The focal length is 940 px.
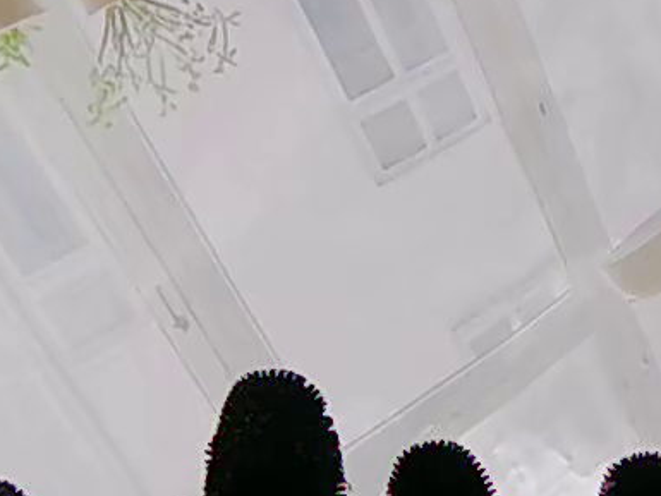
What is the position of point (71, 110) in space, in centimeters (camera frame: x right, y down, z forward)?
(-14.3, -7.7, 57.6)

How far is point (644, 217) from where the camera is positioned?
71.1 cm

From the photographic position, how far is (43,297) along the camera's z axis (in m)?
0.577

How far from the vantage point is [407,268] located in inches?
25.14

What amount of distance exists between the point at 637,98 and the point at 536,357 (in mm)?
216

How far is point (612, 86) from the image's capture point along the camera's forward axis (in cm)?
69.1

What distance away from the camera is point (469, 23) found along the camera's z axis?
64.1 cm

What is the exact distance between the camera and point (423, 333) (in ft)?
2.121

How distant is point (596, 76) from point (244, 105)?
0.265 m

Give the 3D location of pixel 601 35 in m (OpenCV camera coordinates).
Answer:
(0.204, -0.158, 0.685)

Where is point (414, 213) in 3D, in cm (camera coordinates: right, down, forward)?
(6.0, -2.3, 63.8)

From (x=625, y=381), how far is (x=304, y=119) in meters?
0.330

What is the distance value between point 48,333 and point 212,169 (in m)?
0.135

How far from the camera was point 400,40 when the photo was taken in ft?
2.050

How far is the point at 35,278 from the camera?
575 mm

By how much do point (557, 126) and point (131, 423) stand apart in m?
0.354

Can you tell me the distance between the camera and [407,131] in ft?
2.071
